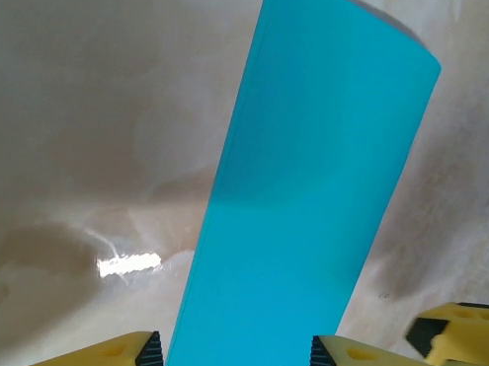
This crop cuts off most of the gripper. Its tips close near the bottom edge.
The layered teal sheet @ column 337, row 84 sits 3.5 inches from the gripper's fingertips.
